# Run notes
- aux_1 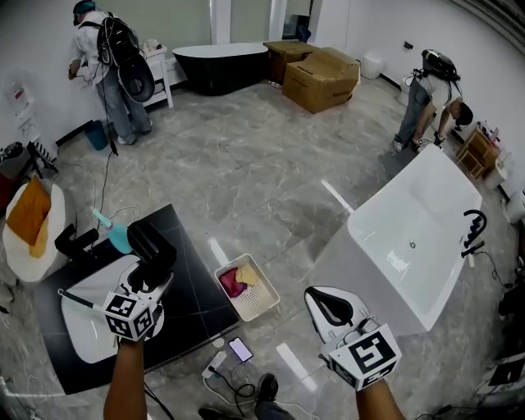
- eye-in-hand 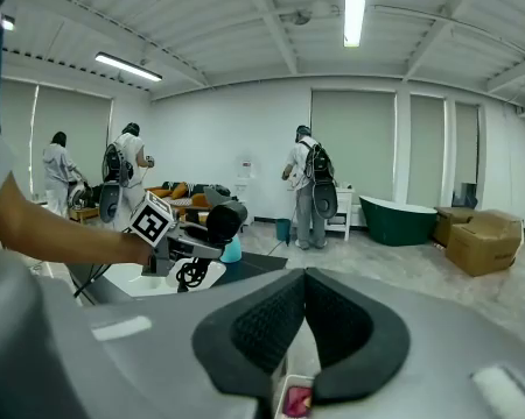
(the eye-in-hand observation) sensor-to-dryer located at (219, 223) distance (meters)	0.38
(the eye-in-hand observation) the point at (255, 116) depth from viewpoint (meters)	3.19
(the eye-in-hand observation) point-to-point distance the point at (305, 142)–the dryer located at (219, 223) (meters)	1.97
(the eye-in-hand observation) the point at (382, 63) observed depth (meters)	1.84
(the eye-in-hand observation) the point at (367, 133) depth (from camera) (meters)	2.60
